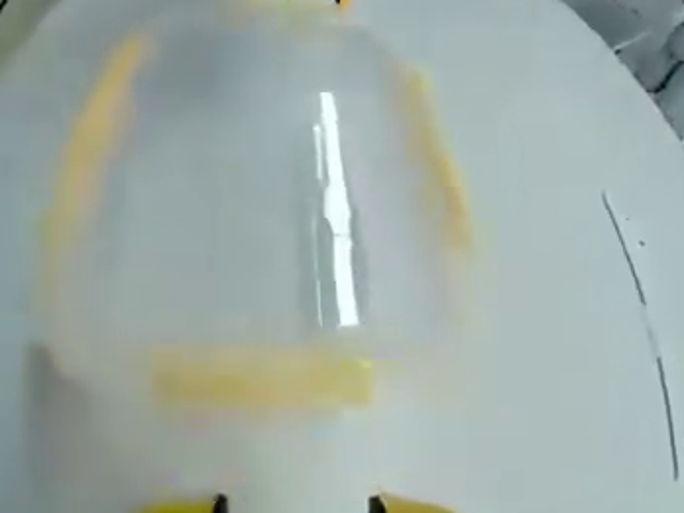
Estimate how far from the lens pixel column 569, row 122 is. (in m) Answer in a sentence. Pixel column 569, row 122 appears at a camera distance of 0.433 metres.
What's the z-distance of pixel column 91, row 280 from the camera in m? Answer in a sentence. In this image, the depth of pixel column 91, row 280 is roughly 0.169 metres.
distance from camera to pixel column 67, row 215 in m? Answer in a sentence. Pixel column 67, row 215 sits 0.181 metres from the camera.
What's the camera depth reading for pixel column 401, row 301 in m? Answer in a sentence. The photo places pixel column 401, row 301 at a depth of 0.216 metres.
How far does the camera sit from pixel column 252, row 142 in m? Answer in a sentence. The distance from the camera to pixel column 252, row 142 is 0.243 metres.
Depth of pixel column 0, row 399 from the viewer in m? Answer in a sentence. Pixel column 0, row 399 sits 0.126 metres from the camera.
